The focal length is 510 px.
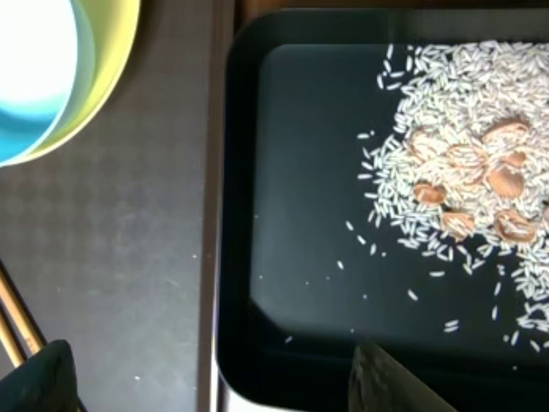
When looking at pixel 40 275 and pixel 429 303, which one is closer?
pixel 429 303

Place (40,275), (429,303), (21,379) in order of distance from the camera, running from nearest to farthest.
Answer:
(21,379) → (429,303) → (40,275)

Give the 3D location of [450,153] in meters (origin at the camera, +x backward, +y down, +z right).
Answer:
(-0.259, -0.025, 0.083)

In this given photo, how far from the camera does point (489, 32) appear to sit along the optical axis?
247 millimetres

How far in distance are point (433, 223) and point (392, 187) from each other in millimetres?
27

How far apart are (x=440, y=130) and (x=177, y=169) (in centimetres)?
13.5

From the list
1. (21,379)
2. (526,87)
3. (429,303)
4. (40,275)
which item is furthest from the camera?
(40,275)

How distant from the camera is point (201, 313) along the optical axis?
0.289 meters

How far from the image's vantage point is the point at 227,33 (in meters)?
0.260

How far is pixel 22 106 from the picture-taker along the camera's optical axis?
10.95 inches

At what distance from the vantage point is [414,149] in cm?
26.1

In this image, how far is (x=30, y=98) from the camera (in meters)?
0.277

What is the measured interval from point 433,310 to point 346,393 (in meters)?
0.062

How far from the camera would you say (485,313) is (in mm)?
273

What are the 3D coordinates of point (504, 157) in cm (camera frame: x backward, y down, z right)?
(-25.7, -2.3, 10.7)

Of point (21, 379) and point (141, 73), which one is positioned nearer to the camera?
point (21, 379)

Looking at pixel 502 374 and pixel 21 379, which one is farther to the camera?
pixel 502 374

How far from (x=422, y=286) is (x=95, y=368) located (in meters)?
0.195

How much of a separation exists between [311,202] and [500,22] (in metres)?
0.119

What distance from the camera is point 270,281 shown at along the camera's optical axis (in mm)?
282

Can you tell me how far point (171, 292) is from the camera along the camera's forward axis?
0.950 ft

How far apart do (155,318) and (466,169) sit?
184 mm

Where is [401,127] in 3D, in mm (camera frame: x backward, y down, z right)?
(-262, -39, 62)
